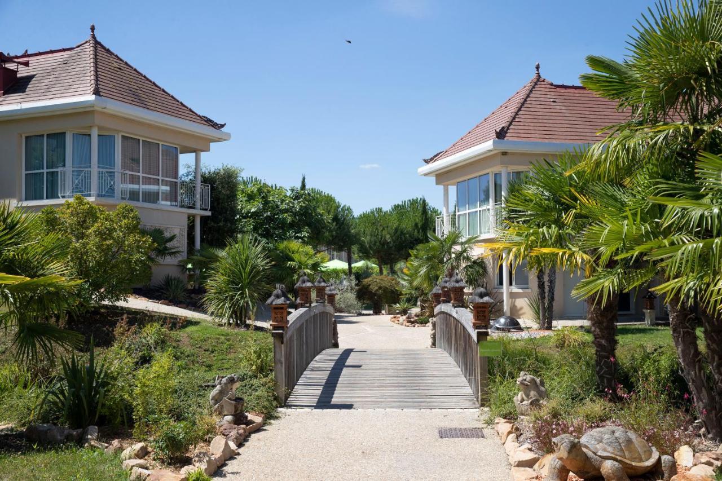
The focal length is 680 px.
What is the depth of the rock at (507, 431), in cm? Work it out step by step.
Endpoints: (500, 441), (517, 427)
True span ≈ 26.6 cm
Span in pixels = √((517 - 500)² + (441 - 427)²) = 22 px
Distance = focal length × true span / span in pixels = 680 × 26.6 / 22 = 822.2 cm
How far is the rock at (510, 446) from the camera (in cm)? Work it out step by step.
Endpoints: (514, 433), (509, 457)
True span ≈ 28.5 cm
Span in pixels = √((514 - 509)² + (457 - 433)²) = 25 px
Distance = focal length × true span / span in pixels = 680 × 28.5 / 25 = 775.2 cm
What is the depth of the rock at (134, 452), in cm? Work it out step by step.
Endpoints: (121, 454), (148, 451)
True span ≈ 28.2 cm
Span in pixels = √((148 - 121)² + (454 - 451)²) = 27 px
Distance = focal length × true span / span in pixels = 680 × 28.2 / 27 = 710.2 cm
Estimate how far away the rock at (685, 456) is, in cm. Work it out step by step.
Endpoints: (684, 445), (684, 467)
True span ≈ 22.2 cm
Span in pixels = 467 - 445 = 22 px
Distance = focal length × true span / span in pixels = 680 × 22.2 / 22 = 686.2 cm
